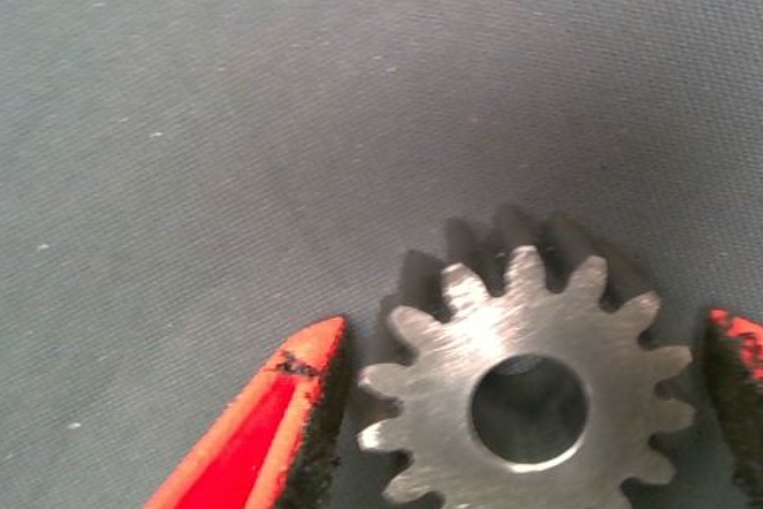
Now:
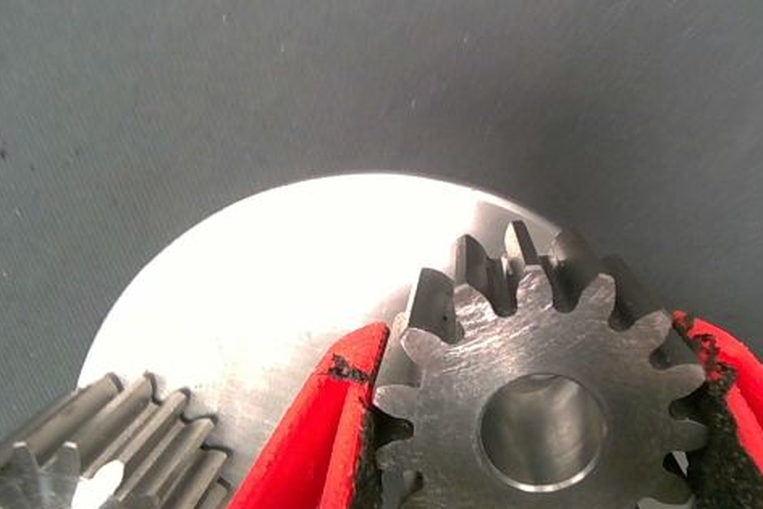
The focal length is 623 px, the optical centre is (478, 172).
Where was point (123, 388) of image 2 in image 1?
out of view
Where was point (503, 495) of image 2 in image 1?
moved
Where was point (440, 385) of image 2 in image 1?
moved
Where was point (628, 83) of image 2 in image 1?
out of view
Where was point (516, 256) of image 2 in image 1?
on the gripper
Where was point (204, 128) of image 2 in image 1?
out of view
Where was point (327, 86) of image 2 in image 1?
out of view
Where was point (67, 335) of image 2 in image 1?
out of view
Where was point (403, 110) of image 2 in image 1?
out of view
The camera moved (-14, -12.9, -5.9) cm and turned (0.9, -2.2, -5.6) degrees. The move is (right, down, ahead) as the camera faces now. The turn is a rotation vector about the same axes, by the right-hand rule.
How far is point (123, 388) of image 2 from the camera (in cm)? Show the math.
Same point in image 1: out of view, so can't triangulate
Depth by eye ≈ 12.6 cm
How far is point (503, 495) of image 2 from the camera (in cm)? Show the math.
Same point in image 1: it moved, so can't triangulate
Depth by eye ≈ 7.6 cm
